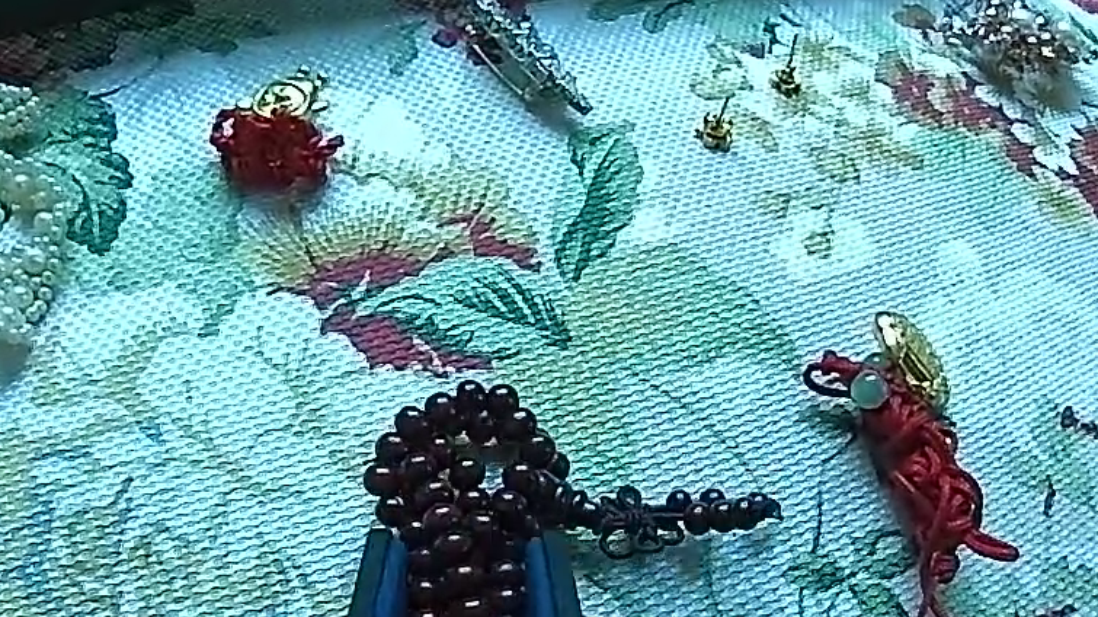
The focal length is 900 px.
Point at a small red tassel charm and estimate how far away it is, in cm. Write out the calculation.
Position in the image: (268, 146)
Endpoints: (221, 161), (318, 127)
Size in the image = sqrt((318 - 221)^2 + (161 - 127)^2) = 103 px
Physical size: about 2.0 cm
Depth = focal length * physical size / size in the image = 900 * 2.0 / 103 = 17.5 cm
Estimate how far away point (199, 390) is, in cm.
14.7
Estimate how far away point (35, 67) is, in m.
0.188
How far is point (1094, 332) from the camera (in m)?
0.164
